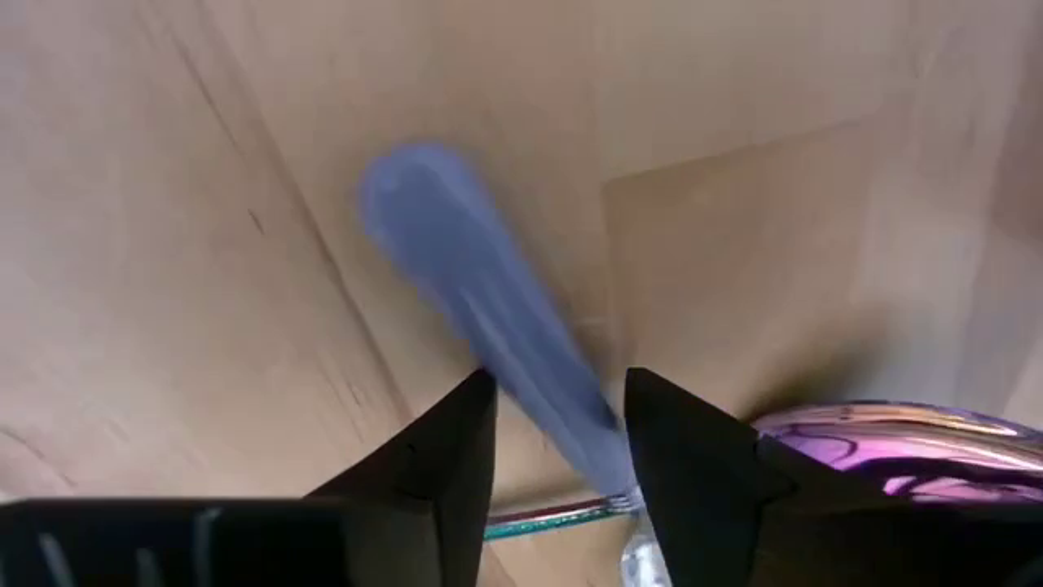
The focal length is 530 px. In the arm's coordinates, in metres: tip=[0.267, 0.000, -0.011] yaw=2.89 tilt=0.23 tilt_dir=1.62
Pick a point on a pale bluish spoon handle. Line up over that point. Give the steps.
Pale bluish spoon handle: at (488, 310)
Going straight down, the gripper lands at: (569, 384)
Gap right in the picture ≈ -0.016 m
Gap up in the picture ≈ 0.025 m
Picture right, in the arm's axes = (cos(yaw), sin(yaw)) = (cos(2.89), sin(2.89)) = (-0.969, 0.249)
Picture up, in the arm's axes = (-sin(yaw), cos(yaw)) = (-0.249, -0.969)
Move = gap right × picture right + gap up × picture up = -0.016 × (-0.969, 0.249) + 0.025 × (-0.249, -0.969) = (0.009, -0.028) m
Goal = tip + move = (0.267, 0.000) + (0.009, -0.028) = (0.276, -0.028) m
Length of the move = √(0.009² + (-0.028)²) = 0.029 m
Lined up before moving (within 0.02 m)? 0.029 ≥ 0.02, so no
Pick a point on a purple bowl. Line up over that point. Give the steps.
Purple bowl: at (890, 449)
Going straight down, the gripper lands at: (569, 384)
Gap right in the picture ≈ 0.054 m
Gap up in the picture ≈ 0.003 m
Picture right, in the arm's axes = (cos(yaw), sin(yaw)) = (cos(2.89), sin(2.89)) = (-0.969, 0.249)
Picture up, in the arm's axes = (-sin(yaw), cos(yaw)) = (-0.249, -0.969)
Move = gap right × picture right + gap up × picture up = 0.054 × (-0.969, 0.249) + 0.003 × (-0.249, -0.969) = (-0.053, 0.011) m
Goal = tip + move = (0.267, 0.000) + (-0.053, 0.011) = (0.214, 0.011) m
Length of the move = √((-0.053)² + 0.011²) = 0.054 m
Lined up before moving (within 0.02 m)? 0.054 ≥ 0.02, so no
